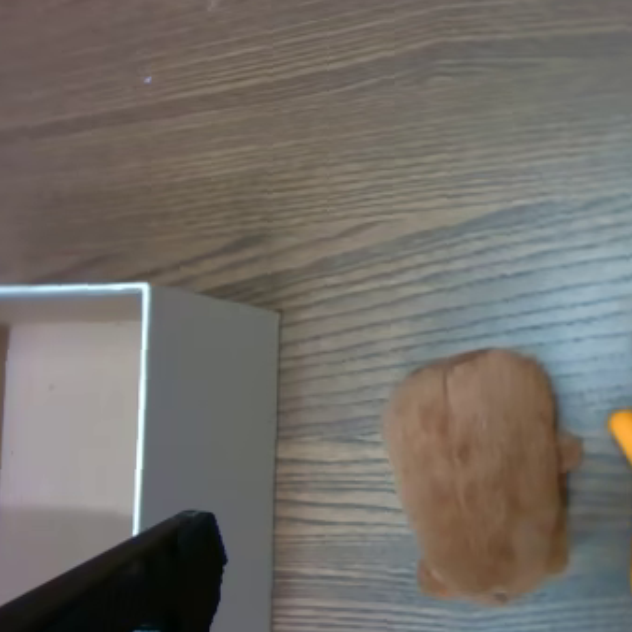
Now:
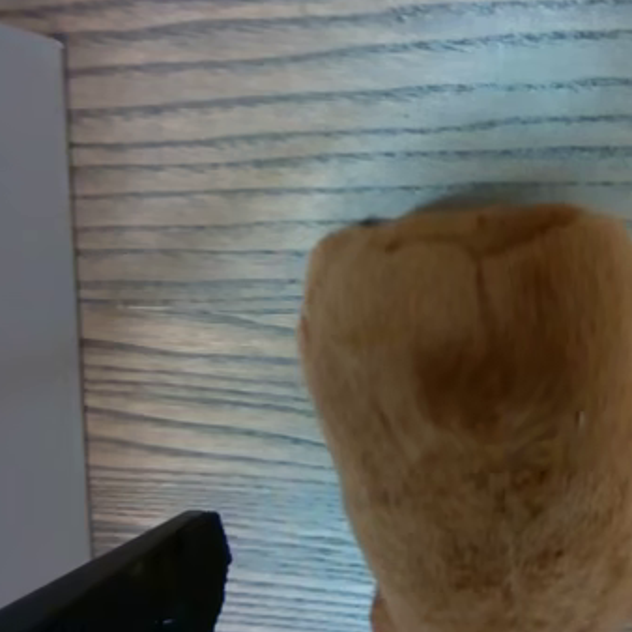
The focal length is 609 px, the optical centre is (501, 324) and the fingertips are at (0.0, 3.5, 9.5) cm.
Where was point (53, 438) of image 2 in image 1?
[255, 515]
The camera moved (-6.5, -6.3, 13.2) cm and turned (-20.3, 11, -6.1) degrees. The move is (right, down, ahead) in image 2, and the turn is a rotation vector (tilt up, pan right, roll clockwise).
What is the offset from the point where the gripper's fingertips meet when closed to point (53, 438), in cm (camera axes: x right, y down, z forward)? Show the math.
Match in image 1: (255, 515)
Lens distortion: small
With the camera's turn undone = (255, 515) rotated by (20.3, -11, 6.1) degrees = (110, 266)
Disparity in y = 266 − 438 = -172 px
Pixels from centre = 266 − 324 = -58 px
Depth = (focal length × move down − pixels from centre × move ahead) / disparity = (609 × (-6.3) − (-58) × 13.2) / (-172) = (-3836.7 − (-765.6)) / (-172) = -3071.1 / (-172) = 17.9 cm
Right of the camera ≈ -13.4 cm
Down from the camera ≈ 3.4 cm
From the fingertips = (right, down, depth) − fingertips = (-13.4, 3.4, 17.9) − (0.0, 3.5, 9.5) = (-13.4, -0.1, 8.4) cm
Is that point where the fingertips would close? no
